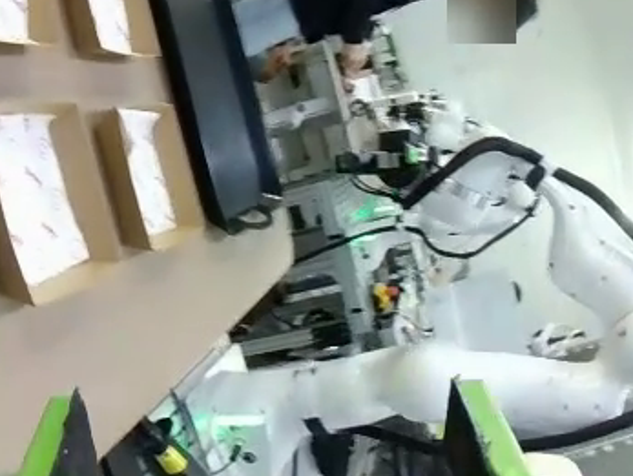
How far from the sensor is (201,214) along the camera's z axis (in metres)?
0.758

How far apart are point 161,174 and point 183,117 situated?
11.0cm

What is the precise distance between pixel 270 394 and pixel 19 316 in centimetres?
61.6

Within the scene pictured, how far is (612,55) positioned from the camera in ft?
13.830

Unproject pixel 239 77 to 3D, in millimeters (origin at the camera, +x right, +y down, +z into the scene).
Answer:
(-122, -256, 1032)

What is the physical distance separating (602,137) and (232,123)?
13.890 feet

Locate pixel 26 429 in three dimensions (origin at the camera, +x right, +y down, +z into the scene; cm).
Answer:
(-19.9, 13.6, 41.7)

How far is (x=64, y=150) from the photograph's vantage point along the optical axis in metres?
0.526

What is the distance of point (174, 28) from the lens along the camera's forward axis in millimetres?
776

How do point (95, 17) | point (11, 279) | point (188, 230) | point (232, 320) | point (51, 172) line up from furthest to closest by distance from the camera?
point (232, 320) → point (188, 230) → point (95, 17) → point (51, 172) → point (11, 279)

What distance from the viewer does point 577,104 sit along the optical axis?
4514 millimetres

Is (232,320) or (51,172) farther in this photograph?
(232,320)

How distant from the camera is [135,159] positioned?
2.164 ft

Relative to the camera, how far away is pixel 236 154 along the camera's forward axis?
95.6 cm

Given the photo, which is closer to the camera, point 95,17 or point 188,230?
point 95,17

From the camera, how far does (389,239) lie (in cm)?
276.8

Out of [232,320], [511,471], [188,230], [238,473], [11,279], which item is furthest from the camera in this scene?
[238,473]

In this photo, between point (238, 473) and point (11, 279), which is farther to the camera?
point (238, 473)

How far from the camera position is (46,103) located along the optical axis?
496mm

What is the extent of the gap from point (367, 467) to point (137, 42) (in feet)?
10.739

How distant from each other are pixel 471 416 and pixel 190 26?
0.859 m

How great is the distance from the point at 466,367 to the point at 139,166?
21.07 inches

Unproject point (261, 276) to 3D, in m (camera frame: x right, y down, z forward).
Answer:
(-0.079, 0.056, 0.959)
